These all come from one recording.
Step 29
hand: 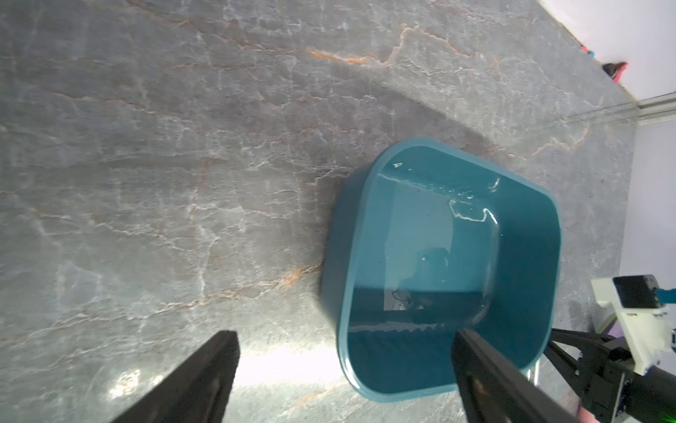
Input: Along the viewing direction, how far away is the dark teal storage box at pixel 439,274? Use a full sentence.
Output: From where the picture was taken, the dark teal storage box at pixel 439,274 is about 25.9 cm away.
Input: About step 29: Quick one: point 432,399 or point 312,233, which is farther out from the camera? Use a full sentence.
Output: Between point 312,233 and point 432,399, the greater distance from the camera belongs to point 432,399.
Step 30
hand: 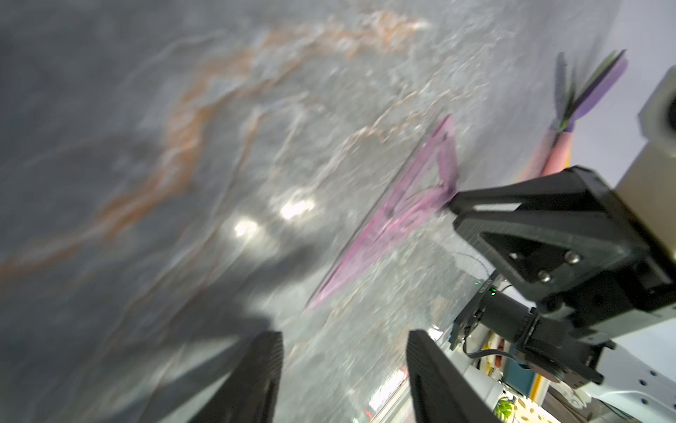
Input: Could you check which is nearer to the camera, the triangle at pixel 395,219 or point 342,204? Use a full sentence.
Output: Of the triangle at pixel 395,219 and point 342,204, nearest the camera position is point 342,204.
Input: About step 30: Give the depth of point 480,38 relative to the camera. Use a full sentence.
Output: Measured from the camera, point 480,38 is 12.7 cm away.
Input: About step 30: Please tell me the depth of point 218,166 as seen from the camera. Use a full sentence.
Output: Point 218,166 has a depth from the camera of 6.3 cm.
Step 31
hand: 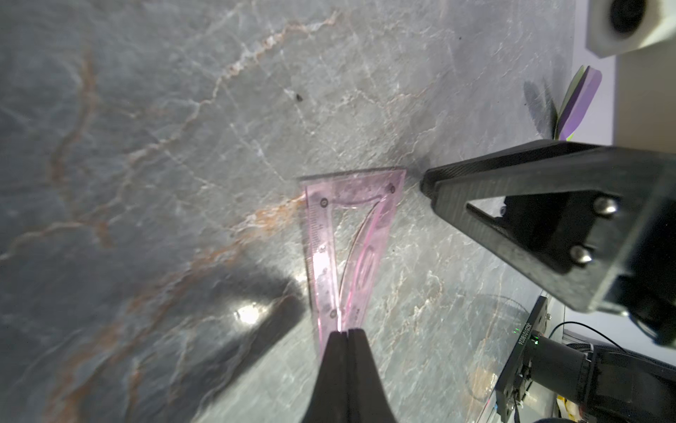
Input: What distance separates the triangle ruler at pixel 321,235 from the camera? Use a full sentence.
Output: In camera coordinates, the triangle ruler at pixel 321,235 has a depth of 10.8 cm.
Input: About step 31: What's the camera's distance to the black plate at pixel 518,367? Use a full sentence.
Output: The distance from the camera to the black plate at pixel 518,367 is 32.7 cm.
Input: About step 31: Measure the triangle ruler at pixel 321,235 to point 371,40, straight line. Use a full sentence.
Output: The real-world distance between the triangle ruler at pixel 321,235 and point 371,40 is approximately 9.0 cm.
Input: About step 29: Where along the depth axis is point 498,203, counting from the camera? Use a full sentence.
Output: Along the camera's viewing axis, point 498,203 is 27.1 cm out.
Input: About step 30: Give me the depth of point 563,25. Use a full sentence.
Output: Along the camera's viewing axis, point 563,25 is 21.1 cm out.
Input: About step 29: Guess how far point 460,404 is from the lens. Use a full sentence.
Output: The distance from the camera to point 460,404 comes out to 28.8 cm.
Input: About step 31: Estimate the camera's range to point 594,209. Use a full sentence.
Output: The estimated depth of point 594,209 from the camera is 8.9 cm.
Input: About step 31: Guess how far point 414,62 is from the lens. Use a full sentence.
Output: The depth of point 414,62 is 13.6 cm.
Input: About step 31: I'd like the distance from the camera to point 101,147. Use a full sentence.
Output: In camera coordinates, point 101,147 has a depth of 6.2 cm.
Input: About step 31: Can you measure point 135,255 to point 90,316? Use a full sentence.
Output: The estimated distance from point 90,316 to point 135,255 is 1.7 cm.
